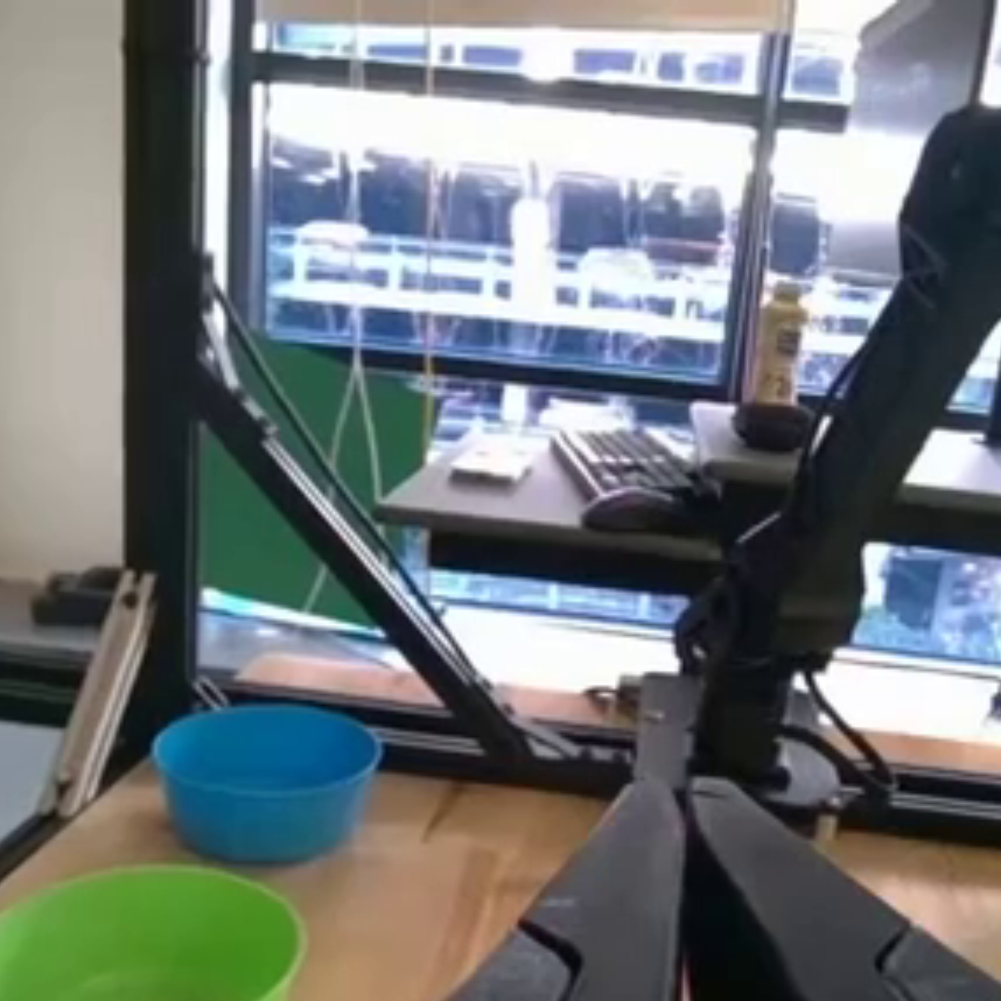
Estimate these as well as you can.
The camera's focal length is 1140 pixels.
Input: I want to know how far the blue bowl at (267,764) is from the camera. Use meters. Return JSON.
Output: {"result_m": 0.648}
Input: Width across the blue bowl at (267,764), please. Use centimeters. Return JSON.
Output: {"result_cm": 10.1}
